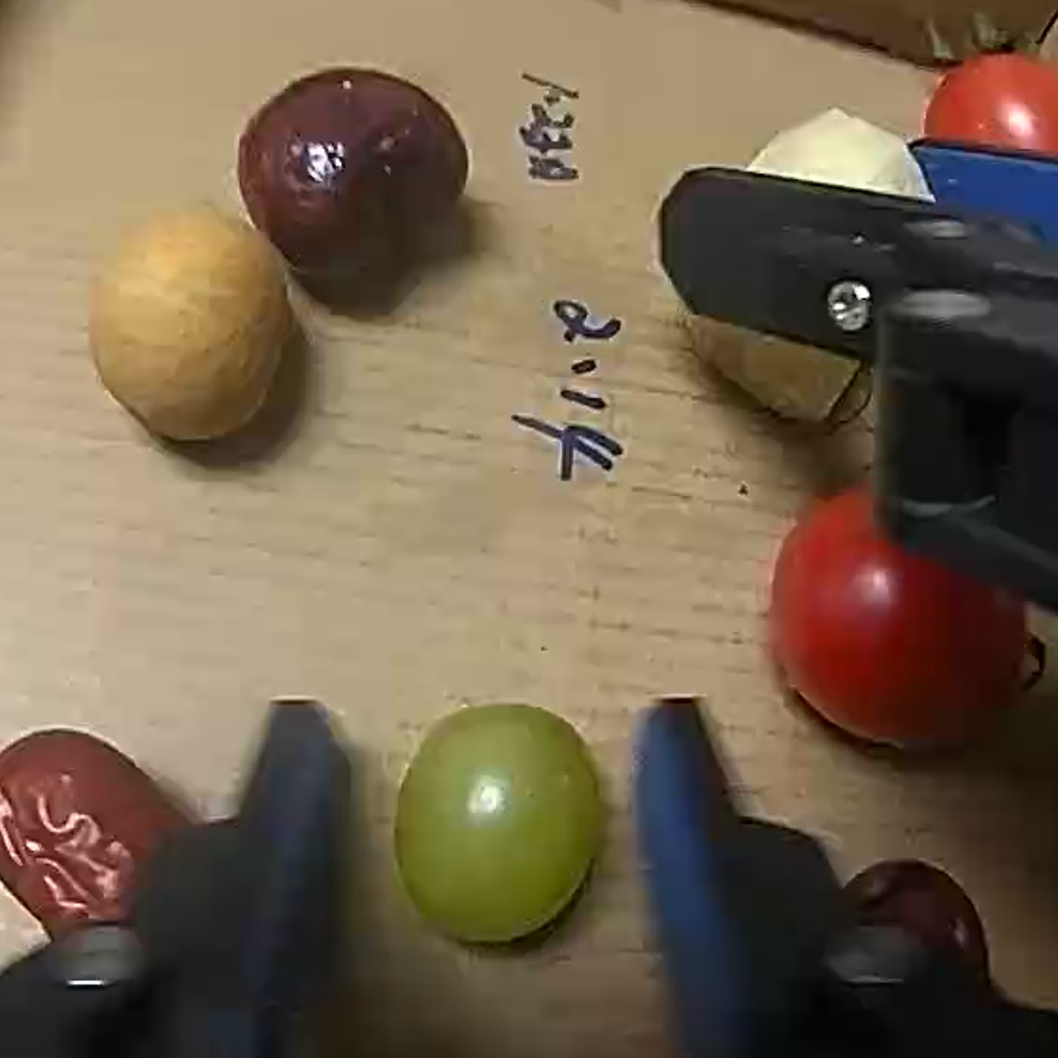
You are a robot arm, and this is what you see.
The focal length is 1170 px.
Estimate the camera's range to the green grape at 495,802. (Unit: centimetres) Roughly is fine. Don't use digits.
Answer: eleven centimetres
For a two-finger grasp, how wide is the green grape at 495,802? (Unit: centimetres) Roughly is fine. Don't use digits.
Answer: two centimetres
